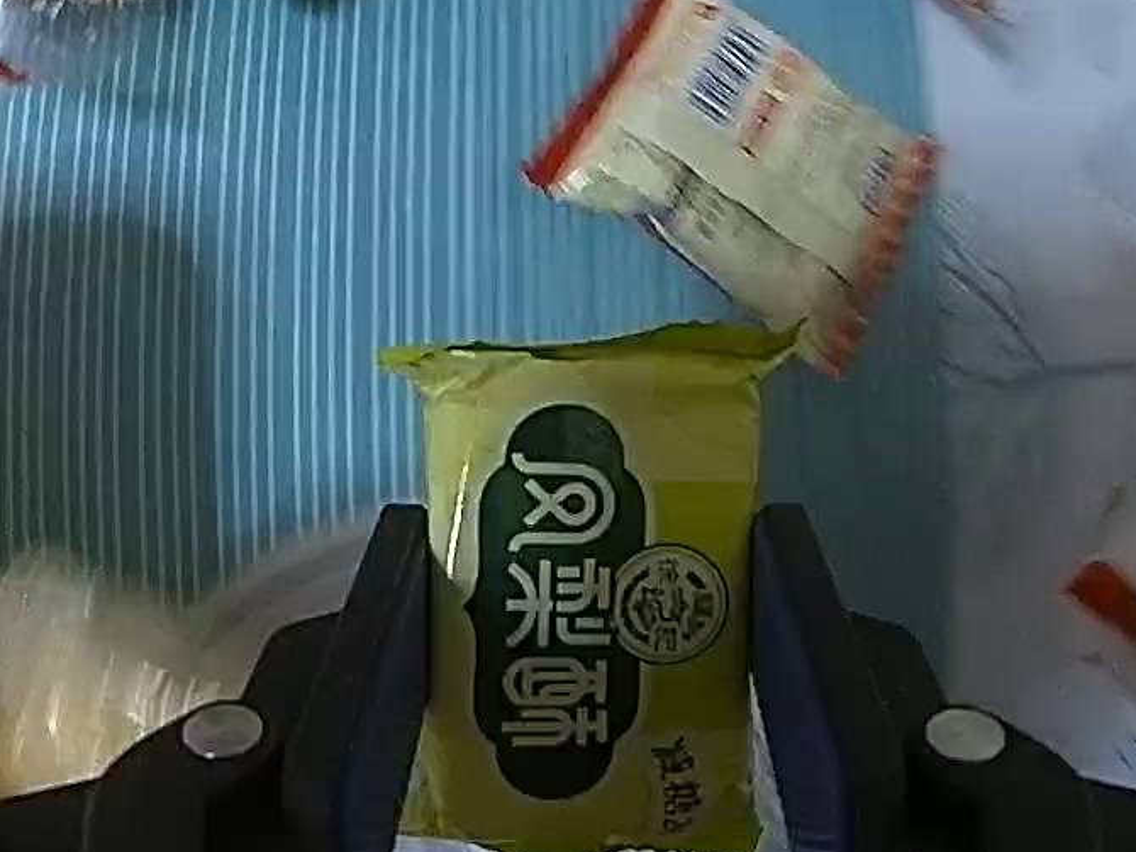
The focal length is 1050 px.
Operator: What distance separates the green pineapple-cake packet at (594,569) from the white-red packet at (738,162)? I need it in inches. Answer in JSON.
Robot: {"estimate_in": 5.2}
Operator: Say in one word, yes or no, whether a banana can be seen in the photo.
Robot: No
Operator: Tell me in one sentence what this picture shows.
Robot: A dark two-fingered gripper is positioned around a yellow-green snack packet with Chinese characters, next to a white packet with red ends on a blue striped surface.
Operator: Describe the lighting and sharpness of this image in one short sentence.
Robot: The image is dim and somewhat blurry, with shadows over parts of the scene.
Operator: What is the real-world size of the white-red packet at (738,162) at its longest? I need it in inches. Answer in JSON.
Robot: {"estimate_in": 3.2}
